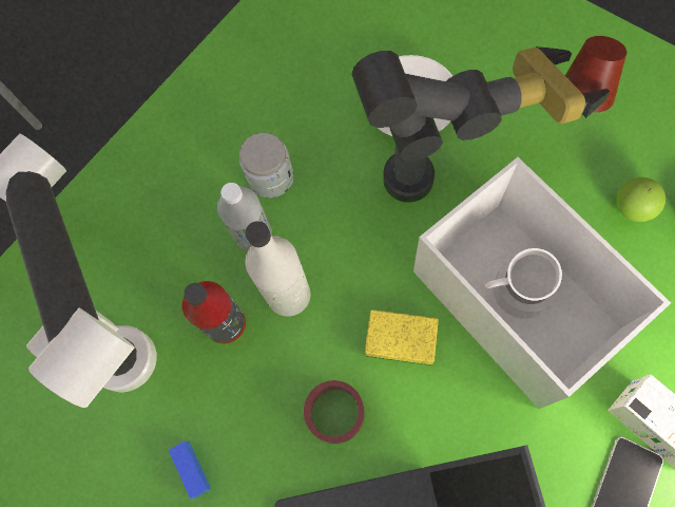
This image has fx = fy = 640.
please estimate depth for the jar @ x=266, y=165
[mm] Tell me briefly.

Somewhere near 1068 mm.

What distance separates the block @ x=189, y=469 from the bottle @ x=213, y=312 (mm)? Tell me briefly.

The distance is about 254 mm.

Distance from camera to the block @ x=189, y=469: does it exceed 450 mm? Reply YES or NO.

YES

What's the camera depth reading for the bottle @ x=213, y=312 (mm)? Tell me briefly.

Maybe 937 mm.

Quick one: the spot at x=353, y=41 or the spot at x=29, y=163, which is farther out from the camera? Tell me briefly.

the spot at x=353, y=41

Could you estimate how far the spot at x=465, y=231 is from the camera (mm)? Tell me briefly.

Somewhere near 1102 mm.

